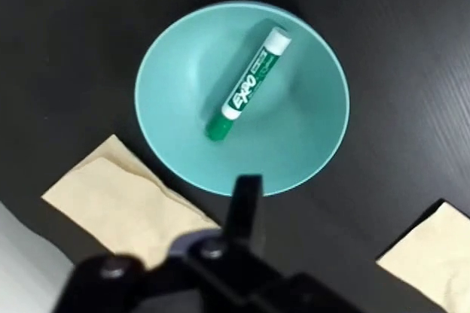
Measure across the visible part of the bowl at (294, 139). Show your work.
Physical size ≈ 17.3 cm
Edges: (135, 98), (349, 98)
Size in pixels = 349 - 135 = 214 px
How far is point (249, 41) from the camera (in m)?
0.485
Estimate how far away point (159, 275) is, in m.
0.114
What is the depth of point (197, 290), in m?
0.110
